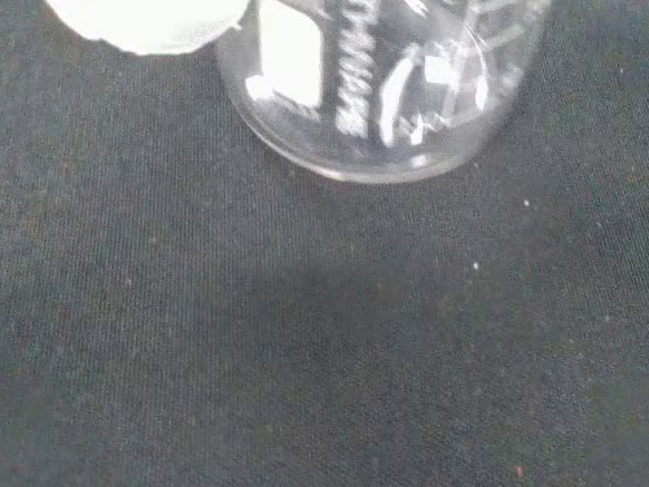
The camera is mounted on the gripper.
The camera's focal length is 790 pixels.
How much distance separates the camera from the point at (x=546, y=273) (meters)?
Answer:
About 0.150 m.
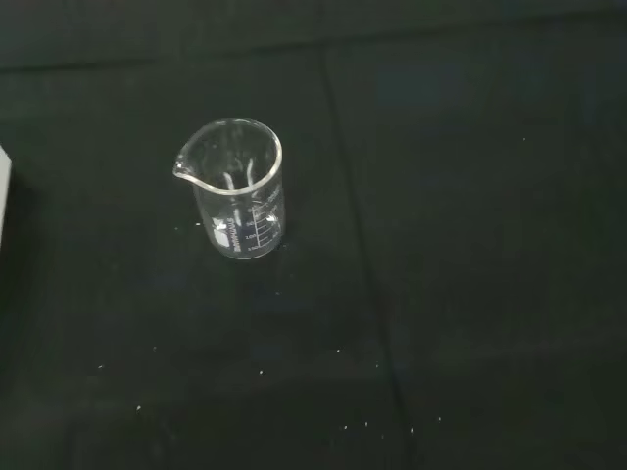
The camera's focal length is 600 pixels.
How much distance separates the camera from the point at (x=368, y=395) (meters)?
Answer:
About 0.424 m.
